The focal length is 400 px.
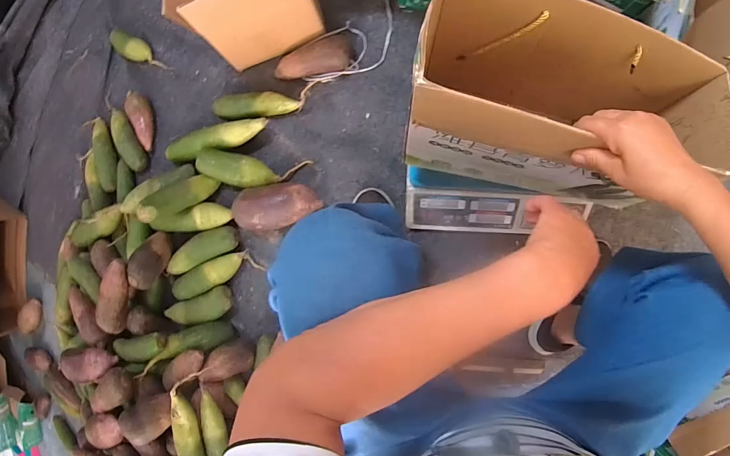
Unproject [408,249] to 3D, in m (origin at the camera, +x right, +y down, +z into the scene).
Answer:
(0.037, 0.019, 0.350)

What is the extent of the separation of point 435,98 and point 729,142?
33.7cm

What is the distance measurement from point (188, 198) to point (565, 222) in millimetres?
701

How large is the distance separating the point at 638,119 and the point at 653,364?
0.830 ft

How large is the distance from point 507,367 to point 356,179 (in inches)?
18.26

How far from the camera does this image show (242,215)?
0.73m

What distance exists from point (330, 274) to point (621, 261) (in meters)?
0.47

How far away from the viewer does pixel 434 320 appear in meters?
0.27

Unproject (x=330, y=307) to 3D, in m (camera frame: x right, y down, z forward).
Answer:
(-0.027, 0.057, 0.287)

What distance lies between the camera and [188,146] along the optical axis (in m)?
0.76

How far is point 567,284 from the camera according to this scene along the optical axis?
0.886ft

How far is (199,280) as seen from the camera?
2.554ft

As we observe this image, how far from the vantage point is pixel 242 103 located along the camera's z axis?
742mm

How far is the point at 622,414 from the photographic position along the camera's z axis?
1.115 feet

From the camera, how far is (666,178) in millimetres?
250

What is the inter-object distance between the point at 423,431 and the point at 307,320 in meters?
0.20

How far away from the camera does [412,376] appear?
0.27m

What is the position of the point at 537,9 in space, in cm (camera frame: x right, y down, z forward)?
(17.1, -23.5, 35.1)
